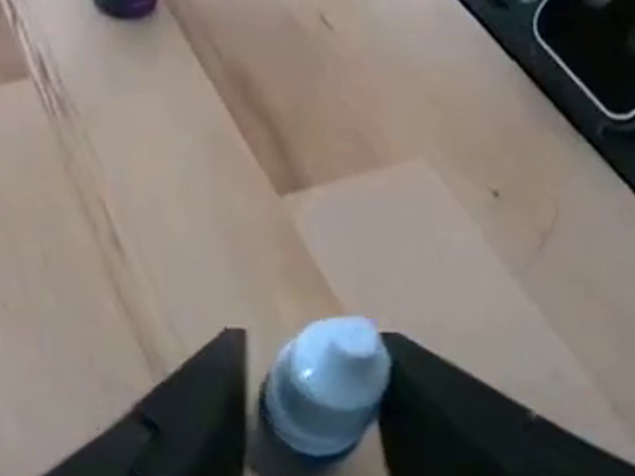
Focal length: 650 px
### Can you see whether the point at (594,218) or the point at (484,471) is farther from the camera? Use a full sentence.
Of the point at (594,218) and the point at (484,471), the one farther from the camera is the point at (594,218).

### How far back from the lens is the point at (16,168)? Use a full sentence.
From the lens, the point at (16,168) is about 14.4 cm away.

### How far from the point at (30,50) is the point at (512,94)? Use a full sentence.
The straight-line distance between the point at (512,94) and the point at (30,50) is 13.6 cm.

